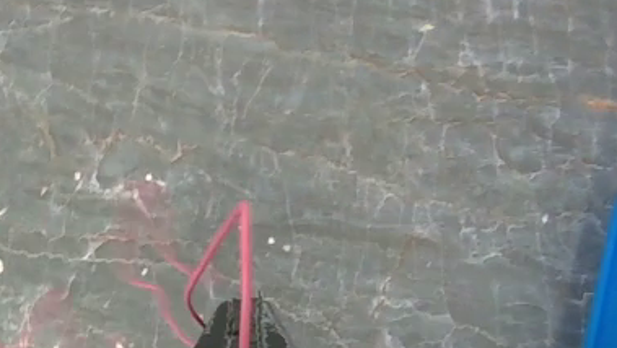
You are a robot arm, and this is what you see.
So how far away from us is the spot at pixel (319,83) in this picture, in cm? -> ~33.5 centimetres
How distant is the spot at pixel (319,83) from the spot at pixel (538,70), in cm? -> ~10.5 centimetres
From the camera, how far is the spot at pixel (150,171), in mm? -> ~309 millimetres
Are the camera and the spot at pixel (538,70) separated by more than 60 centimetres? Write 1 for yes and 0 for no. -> 0
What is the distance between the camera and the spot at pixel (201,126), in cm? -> ~32.1 centimetres
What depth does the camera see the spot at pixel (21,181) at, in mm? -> ~301 millimetres
